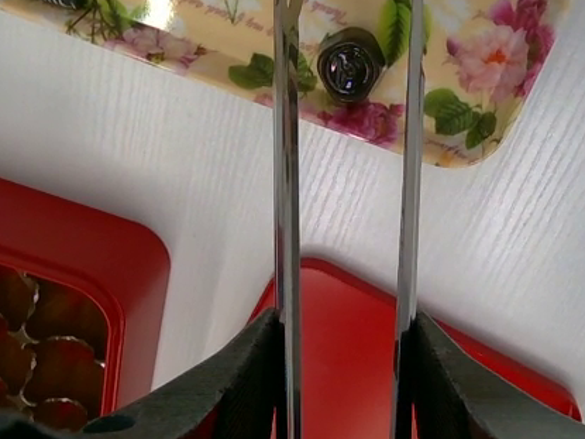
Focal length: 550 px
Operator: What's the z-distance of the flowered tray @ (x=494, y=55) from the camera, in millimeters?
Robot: 219
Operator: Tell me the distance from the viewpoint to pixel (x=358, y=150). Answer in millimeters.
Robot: 249
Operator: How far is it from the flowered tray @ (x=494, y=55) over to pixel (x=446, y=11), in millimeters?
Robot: 26
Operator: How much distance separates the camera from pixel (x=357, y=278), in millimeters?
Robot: 274
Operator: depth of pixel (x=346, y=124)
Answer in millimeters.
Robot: 231
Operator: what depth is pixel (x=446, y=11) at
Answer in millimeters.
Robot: 216
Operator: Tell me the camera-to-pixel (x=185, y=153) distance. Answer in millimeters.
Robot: 268
